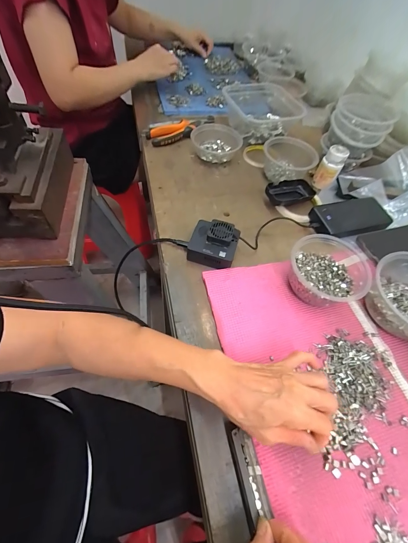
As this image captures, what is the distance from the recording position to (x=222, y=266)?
0.42 metres

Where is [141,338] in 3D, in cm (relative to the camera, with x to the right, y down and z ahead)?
(-7.2, 7.8, 29.6)

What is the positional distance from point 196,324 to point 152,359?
0.11m

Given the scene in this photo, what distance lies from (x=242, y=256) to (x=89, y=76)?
0.54m

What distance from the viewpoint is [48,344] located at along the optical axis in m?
0.28

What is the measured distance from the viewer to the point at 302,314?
398 millimetres

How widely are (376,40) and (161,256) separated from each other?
112.5cm

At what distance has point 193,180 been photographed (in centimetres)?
54.9

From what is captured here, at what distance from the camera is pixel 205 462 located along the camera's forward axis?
0.964 feet

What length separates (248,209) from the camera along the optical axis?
522 mm

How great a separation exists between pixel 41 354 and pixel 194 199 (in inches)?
14.68

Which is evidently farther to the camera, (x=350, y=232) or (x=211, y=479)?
(x=350, y=232)

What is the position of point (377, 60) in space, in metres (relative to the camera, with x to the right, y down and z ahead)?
(0.372, -0.453, 0.561)

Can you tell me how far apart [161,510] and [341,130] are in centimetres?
79.1

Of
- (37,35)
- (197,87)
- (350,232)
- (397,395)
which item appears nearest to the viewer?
(397,395)

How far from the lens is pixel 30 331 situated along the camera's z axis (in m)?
0.25

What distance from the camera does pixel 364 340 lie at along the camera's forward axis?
38.3 centimetres

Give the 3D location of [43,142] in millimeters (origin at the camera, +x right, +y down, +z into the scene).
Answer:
(-302, -243, 486)

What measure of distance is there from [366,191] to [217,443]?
0.54 metres

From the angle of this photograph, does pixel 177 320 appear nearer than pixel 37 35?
Yes

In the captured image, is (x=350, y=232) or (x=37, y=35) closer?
(x=350, y=232)

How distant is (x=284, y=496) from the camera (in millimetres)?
276

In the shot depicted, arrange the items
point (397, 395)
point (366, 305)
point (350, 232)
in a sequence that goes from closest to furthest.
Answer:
1. point (397, 395)
2. point (366, 305)
3. point (350, 232)
